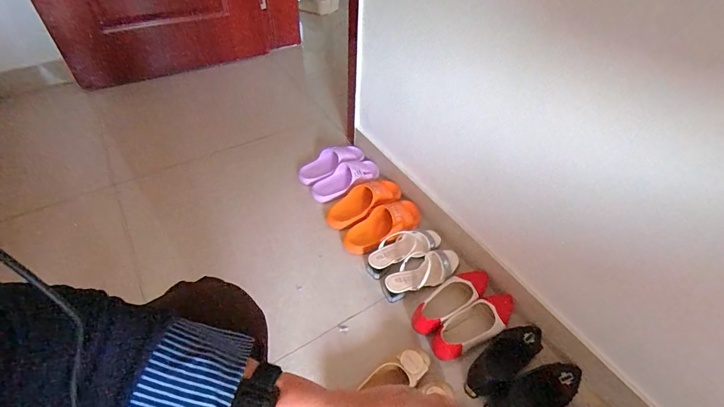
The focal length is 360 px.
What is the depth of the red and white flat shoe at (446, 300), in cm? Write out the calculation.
Opposite edges: (412, 327), (486, 272)
True size across the view ≈ 23.2 cm
Apparent size = √((486 − 412)² + (327 − 272)²) = 92 px
Distance = focal length × true size / apparent size = 360 × 23.2 / 92 = 90.8 cm
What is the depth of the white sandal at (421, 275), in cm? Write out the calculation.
Opposite edges: (385, 296), (457, 255)
True size across the view ≈ 21.8 cm
Apparent size = √((457 − 385)² + (296 − 255)²) = 83 px
Distance = focal length × true size / apparent size = 360 × 21.8 / 83 = 94.6 cm
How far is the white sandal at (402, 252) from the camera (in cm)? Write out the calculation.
Opposite edges: (366, 267), (435, 231)
True size across the view ≈ 21.5 cm
Apparent size = √((435 − 366)² + (267 − 231)²) = 78 px
Distance = focal length × true size / apparent size = 360 × 21.5 / 78 = 99.2 cm
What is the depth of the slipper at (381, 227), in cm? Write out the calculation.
Opposite edges: (343, 246), (418, 207)
True size across the view ≈ 24.6 cm
Apparent size = √((418 − 343)² + (246 − 207)²) = 85 px
Distance = focal length × true size / apparent size = 360 × 24.6 / 85 = 104.2 cm
